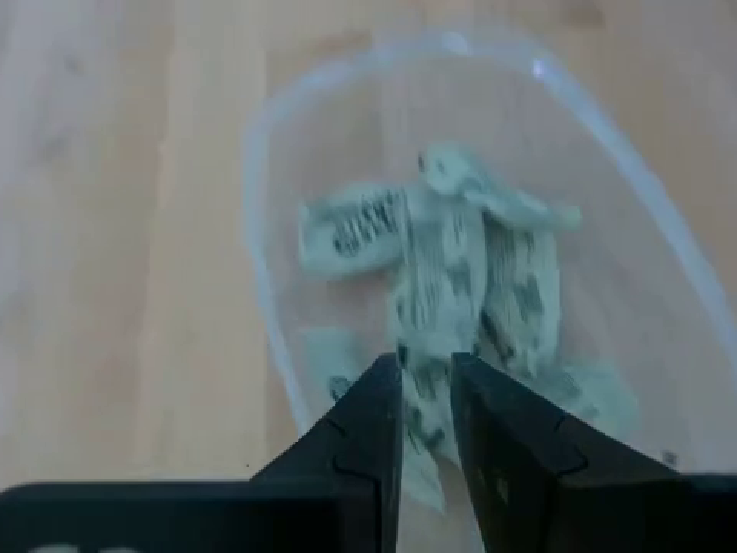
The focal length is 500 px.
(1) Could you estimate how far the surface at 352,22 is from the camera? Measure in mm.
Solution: It's 230mm away.
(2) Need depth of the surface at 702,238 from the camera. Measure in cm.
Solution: Its depth is about 16.1cm.
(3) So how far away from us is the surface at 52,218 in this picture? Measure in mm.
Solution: The camera is 213mm from the surface at 52,218.
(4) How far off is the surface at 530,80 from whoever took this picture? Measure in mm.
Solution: About 199mm.
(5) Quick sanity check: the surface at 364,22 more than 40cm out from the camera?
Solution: nope
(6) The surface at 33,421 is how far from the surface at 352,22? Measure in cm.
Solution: roughly 21.0cm
